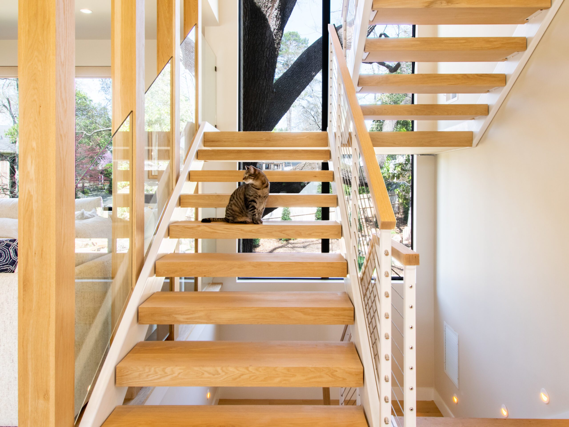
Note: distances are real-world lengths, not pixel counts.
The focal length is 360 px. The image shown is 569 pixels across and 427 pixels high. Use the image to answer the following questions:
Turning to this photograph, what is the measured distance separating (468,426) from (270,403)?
126 inches

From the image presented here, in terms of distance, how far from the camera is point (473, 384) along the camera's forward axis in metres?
3.65

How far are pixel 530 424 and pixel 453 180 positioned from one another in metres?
2.72

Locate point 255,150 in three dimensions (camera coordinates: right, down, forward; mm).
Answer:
(-266, -583, 3359)

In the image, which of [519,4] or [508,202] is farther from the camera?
[508,202]

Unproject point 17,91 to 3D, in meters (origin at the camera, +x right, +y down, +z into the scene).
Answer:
(-3.26, -1.48, 4.43)

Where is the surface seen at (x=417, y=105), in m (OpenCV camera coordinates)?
(1.12, -0.91, 3.05)

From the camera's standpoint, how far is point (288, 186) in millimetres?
4766

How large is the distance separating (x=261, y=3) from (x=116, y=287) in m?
4.25

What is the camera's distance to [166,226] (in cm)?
252

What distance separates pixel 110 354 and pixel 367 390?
1.20 m

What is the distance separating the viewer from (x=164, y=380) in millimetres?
1705

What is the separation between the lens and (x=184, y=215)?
2926 mm

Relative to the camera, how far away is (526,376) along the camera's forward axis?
106 inches

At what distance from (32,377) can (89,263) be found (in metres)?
0.49

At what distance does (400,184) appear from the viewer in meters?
4.96

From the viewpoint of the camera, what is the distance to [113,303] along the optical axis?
6.03ft

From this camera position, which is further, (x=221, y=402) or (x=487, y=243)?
(x=221, y=402)

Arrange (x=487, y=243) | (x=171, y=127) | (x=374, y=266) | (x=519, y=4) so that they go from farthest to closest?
(x=487, y=243)
(x=171, y=127)
(x=519, y=4)
(x=374, y=266)

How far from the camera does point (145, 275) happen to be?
2.15 metres

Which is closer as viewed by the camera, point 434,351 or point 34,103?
point 34,103

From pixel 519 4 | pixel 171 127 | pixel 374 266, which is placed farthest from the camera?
pixel 171 127

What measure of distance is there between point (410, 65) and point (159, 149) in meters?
3.75
